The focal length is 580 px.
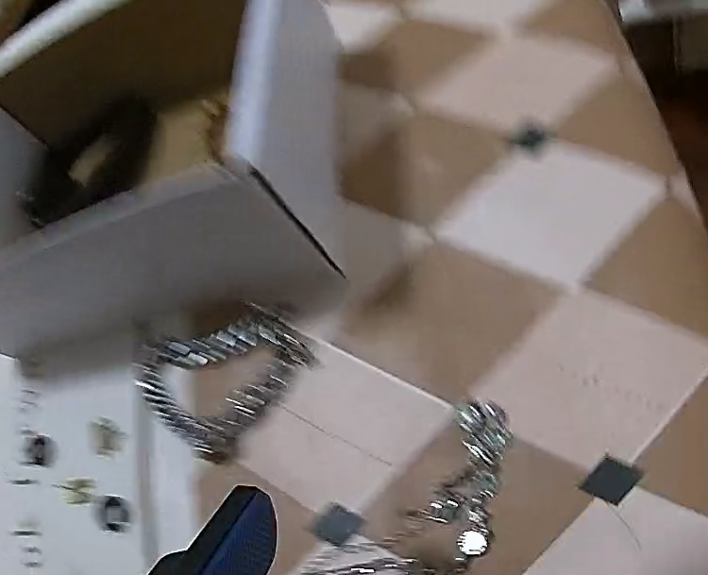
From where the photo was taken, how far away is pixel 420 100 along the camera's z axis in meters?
0.222

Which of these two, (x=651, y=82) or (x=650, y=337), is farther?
(x=651, y=82)

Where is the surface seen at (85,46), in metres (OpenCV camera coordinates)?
(-0.130, -0.110, 0.233)

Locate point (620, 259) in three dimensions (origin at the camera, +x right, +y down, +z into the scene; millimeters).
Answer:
(83, -10, 170)

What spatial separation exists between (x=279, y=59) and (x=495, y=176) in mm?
84

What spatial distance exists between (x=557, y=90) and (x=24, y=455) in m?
0.274

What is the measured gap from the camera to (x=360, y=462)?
175 millimetres

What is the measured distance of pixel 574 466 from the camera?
0.498 feet

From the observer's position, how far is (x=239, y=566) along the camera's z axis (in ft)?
0.307

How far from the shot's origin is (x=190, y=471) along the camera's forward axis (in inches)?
7.67

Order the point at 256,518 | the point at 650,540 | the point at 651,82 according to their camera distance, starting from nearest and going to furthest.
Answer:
the point at 256,518 → the point at 650,540 → the point at 651,82

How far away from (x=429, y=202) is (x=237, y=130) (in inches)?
3.18

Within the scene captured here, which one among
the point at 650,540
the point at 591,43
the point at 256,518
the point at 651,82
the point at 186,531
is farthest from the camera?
the point at 651,82

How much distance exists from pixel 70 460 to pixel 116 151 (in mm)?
134

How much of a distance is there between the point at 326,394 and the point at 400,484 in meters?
0.039

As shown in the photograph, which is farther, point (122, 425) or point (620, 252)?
point (122, 425)

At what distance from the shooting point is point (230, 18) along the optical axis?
0.755 feet

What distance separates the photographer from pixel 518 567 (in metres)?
0.146

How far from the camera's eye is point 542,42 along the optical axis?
8.45 inches

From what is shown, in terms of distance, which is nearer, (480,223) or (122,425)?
(480,223)

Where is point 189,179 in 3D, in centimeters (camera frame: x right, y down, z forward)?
(-4.4, -2.8, 14.7)

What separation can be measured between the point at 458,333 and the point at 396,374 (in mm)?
23

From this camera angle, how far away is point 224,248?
17.7cm
